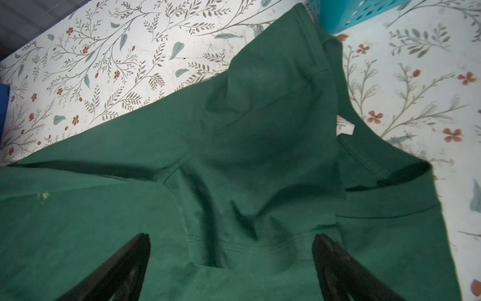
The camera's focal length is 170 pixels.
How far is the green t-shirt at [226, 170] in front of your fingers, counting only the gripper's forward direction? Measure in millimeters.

101 millimeters

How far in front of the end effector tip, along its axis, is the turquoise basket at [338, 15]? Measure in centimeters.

14.3 centimeters

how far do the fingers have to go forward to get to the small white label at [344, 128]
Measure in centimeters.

9.9 centimeters

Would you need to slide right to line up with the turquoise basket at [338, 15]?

yes

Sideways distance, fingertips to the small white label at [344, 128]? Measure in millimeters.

118 millimeters right

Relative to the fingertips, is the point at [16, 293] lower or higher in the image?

lower

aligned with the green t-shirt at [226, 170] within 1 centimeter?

no

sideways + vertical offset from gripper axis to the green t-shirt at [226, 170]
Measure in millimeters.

5 millimeters left and 24 millimeters down

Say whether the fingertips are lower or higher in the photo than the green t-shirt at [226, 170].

lower

